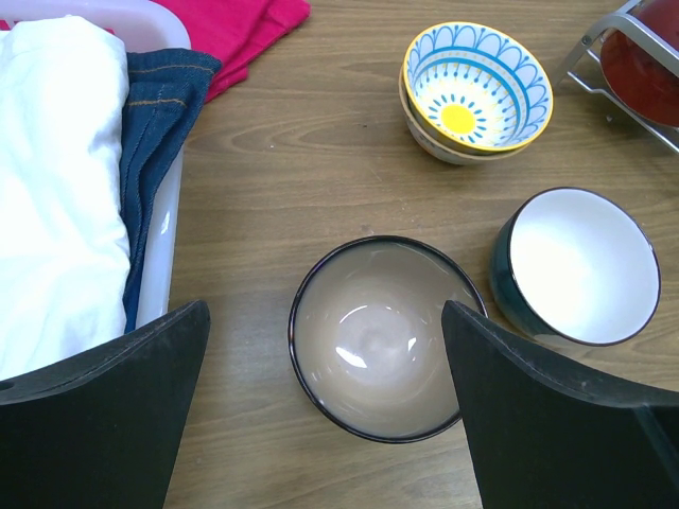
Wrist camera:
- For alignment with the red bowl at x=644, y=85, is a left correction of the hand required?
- No
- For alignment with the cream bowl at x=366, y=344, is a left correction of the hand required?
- No
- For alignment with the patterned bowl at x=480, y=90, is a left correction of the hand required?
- No
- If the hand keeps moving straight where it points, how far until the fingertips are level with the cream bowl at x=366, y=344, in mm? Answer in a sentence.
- Moving straight along its axis, the tool tip reaches the level of the cream bowl at x=366, y=344 after 65 millimetres.
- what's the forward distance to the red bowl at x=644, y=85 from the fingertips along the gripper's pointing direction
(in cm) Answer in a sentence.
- Looking down the gripper's axis, the fingertips are behind the red bowl at x=644, y=85 by 24.6 centimetres.
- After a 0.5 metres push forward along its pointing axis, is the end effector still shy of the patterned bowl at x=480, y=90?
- No
